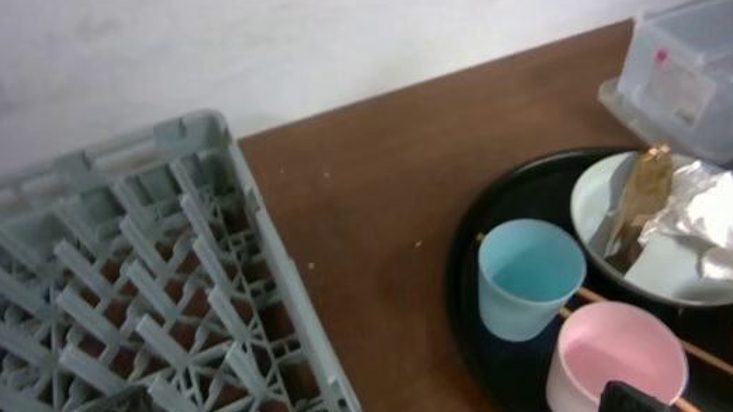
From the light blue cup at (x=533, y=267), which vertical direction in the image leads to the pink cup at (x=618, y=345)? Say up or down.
down
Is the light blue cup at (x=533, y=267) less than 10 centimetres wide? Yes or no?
Yes
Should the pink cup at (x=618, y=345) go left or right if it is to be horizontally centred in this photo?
left
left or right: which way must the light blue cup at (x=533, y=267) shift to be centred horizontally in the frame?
left
